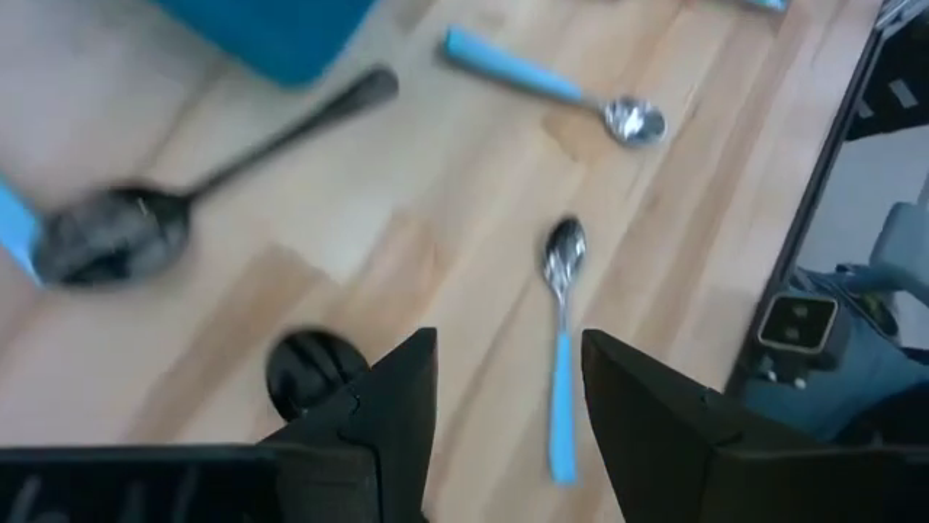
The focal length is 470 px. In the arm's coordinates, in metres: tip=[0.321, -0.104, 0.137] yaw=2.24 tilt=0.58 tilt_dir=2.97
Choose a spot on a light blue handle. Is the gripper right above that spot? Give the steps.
Light blue handle: at (469, 50)
Spot straight below the gripper: (366, 311)
Error right in the picture ≈ 0.052 m
Error up in the picture ≈ 0.139 m
Picture right, in the arm's axes = (cos(yaw), sin(yaw)) = (cos(2.24), sin(2.24)) = (-0.620, 0.784)
Picture up, in the arm's axes = (-sin(yaw), cos(yaw)) = (-0.784, -0.620)
Move = error right · picture right + error up · picture up = 0.052 · (-0.620, 0.784) + 0.139 · (-0.784, -0.620) = (-0.141, -0.045) m
New position = tip + move = (0.321, -0.104) + (-0.141, -0.045) = (0.180, -0.149) m
Length of the move = √((-0.141)² + (-0.045)²) = 0.148 m
Lined up (within 0.02 m)? 0.148 ≥ 0.02, so no
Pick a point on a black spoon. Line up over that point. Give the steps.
Black spoon: at (113, 238)
Spot straight below the gripper: (366, 311)
Error right in the picture ≈ -0.100 m
Error up in the picture ≈ 0.031 m
Picture right, in the arm's axes = (cos(yaw), sin(yaw)) = (cos(2.24), sin(2.24)) = (-0.620, 0.784)
Picture up, in the arm's axes = (-sin(yaw), cos(yaw)) = (-0.784, -0.620)
Move = error right · picture right + error up · picture up = -0.100 · (-0.620, 0.784) + 0.031 · (-0.784, -0.620) = (0.038, -0.098) m
New position = tip + move = (0.321, -0.104) + (0.038, -0.098) = (0.359, -0.202) m
Length of the move = √(0.038² + (-0.098)²) = 0.105 m
Lined up before moving (within 0.02 m)? 0.105 ≥ 0.02, so no
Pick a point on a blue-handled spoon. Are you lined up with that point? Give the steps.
Blue-handled spoon: at (633, 118)
Spot straight below the gripper: (366, 311)
Error right in the picture ≈ 0.169 m
Error up in the picture ≈ 0.119 m
Picture right, in the arm's axes = (cos(yaw), sin(yaw)) = (cos(2.24), sin(2.24)) = (-0.620, 0.784)
Picture up, in the arm's axes = (-sin(yaw), cos(yaw)) = (-0.784, -0.620)
Move = error right · picture right + error up · picture up = 0.169 · (-0.620, 0.784) + 0.119 · (-0.784, -0.620) = (-0.198, 0.059) m
New position = tip + move = (0.321, -0.104) + (-0.198, 0.059) = (0.123, -0.045) m
Length of the move = √((-0.198)² + 0.059²) = 0.207 m
Lined up (within 0.02 m)? 0.207 ≥ 0.02, so no
